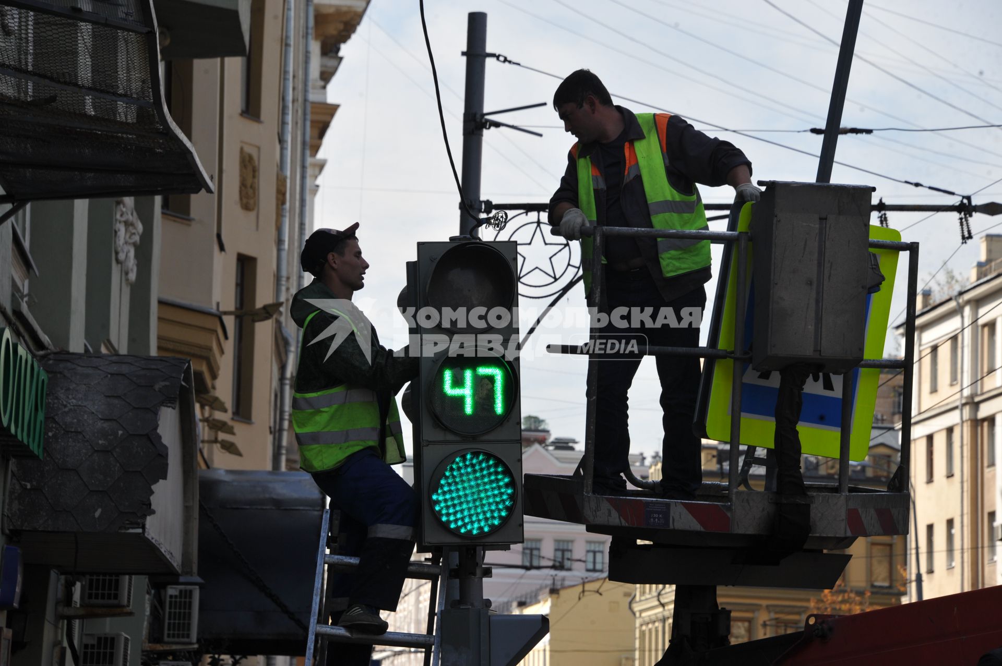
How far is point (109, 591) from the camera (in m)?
22.705
